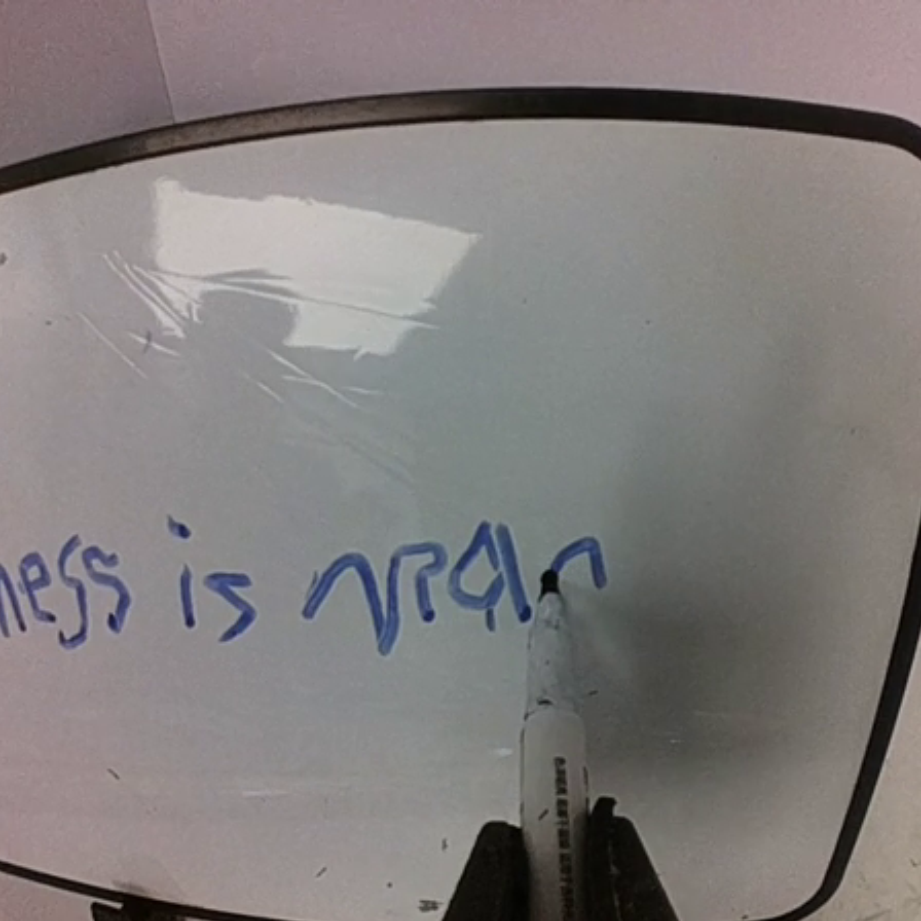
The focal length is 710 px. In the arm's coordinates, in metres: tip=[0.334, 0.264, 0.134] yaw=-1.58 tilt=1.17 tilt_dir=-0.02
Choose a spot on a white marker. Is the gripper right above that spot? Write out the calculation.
White marker: at (556, 800)
Where the gripper would land: (567, 852)
Error right in the picture ≈ -0.001 m
Error up in the picture ≈ 0.005 m
Picture right, in the arm's axes = (cos(yaw), sin(yaw)) = (cos(-1.58), sin(-1.58)) = (-0.009, -1.000)
Picture up, in the arm's axes = (-sin(yaw), cos(yaw)) = (1.000, -0.009)
Move = error right × picture right + error up × picture up = -0.001 × (-0.009, -1.000) + 0.005 × (1.000, -0.009) = (0.005, 0.001) m
Target = tip + move = (0.334, 0.264) + (0.005, 0.001) = (0.339, 0.265) m
Distance to move = √(0.005² + 0.001²) = 0.005 m
Lined up (within 0.02 m)? 0.005 < 0.02, so yes
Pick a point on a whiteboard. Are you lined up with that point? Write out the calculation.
Whiteboard: at (276, 401)
Where the gripper would land: (567, 852)
Error right in the picture ≈ -0.051 m
Error up in the picture ≈ 0.068 m
Picture right, in the arm's axes = (cos(yaw), sin(yaw)) = (cos(-1.58), sin(-1.58)) = (-0.009, -1.000)
Picture up, in the arm's axes = (-sin(yaw), cos(yaw)) = (1.000, -0.009)
Move = error right × picture right + error up × picture up = -0.051 × (-0.009, -1.000) + 0.068 × (1.000, -0.009) = (0.068, 0.050) m
Target = tip + move = (0.334, 0.264) + (0.068, 0.050) = (0.402, 0.314) m
Distance to move = √(0.068² + 0.050²) = 0.084 m
Lined up (within 0.02 m)? 0.084 ≥ 0.02, so no
